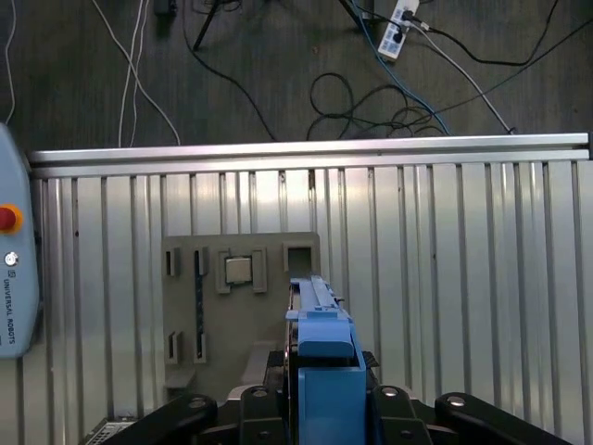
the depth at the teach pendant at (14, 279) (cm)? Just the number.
45.1

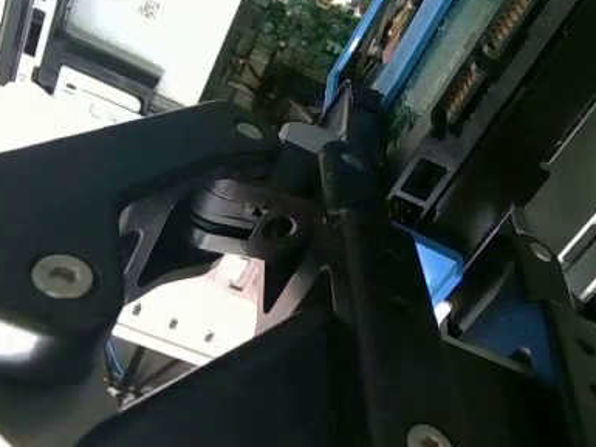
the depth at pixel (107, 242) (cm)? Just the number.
7.8

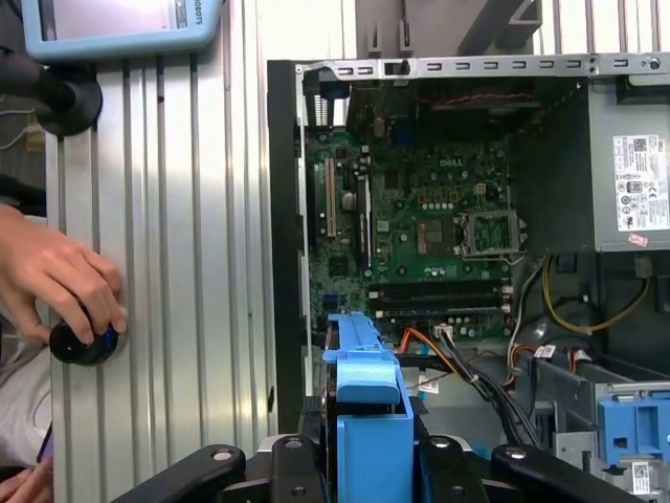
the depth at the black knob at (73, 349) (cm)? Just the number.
43.0

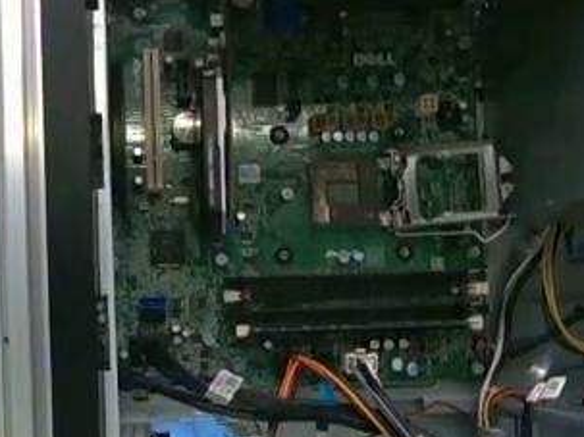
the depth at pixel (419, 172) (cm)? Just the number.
49.8

